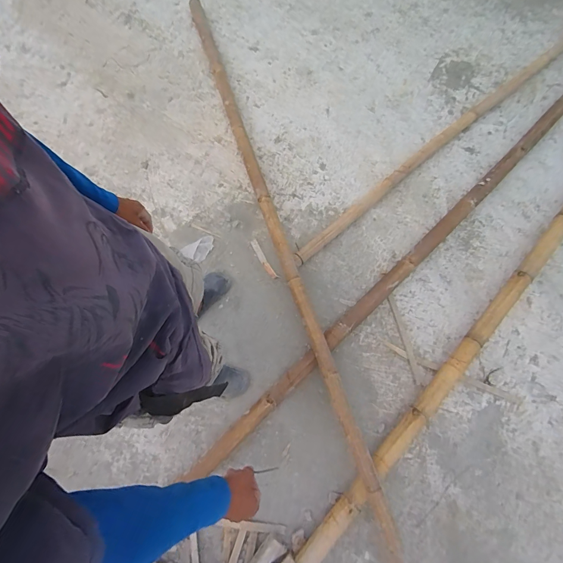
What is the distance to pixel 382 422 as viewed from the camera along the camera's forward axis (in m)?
1.26

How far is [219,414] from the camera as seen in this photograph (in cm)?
126.2

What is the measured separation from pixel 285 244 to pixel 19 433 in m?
1.20

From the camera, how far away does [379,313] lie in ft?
4.58

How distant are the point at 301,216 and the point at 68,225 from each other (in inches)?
49.77

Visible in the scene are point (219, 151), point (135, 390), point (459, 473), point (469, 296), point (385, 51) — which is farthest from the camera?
point (385, 51)

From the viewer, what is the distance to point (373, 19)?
194.5cm

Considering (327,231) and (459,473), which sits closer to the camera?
(459,473)

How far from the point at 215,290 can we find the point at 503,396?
3.894 ft

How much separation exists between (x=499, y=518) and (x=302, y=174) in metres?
1.51

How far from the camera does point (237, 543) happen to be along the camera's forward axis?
1.14m

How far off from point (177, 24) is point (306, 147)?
3.279 feet

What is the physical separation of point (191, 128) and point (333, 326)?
3.793 feet

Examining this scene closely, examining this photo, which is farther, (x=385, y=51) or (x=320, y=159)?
(x=385, y=51)

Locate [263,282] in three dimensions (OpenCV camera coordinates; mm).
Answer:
(-72, 4, 1409)

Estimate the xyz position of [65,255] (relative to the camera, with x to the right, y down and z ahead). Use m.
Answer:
(-0.182, -0.022, 0.289)

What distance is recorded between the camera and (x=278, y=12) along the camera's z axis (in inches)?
73.29

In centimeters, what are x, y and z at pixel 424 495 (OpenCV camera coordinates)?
(49.6, 74.2, 118.8)

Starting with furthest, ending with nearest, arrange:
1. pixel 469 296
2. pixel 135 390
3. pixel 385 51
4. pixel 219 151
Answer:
1. pixel 385 51
2. pixel 219 151
3. pixel 469 296
4. pixel 135 390

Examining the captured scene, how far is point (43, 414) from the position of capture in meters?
0.22

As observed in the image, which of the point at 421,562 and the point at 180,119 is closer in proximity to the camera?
the point at 421,562

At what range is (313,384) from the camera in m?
1.30

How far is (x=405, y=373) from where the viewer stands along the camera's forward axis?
1314 millimetres
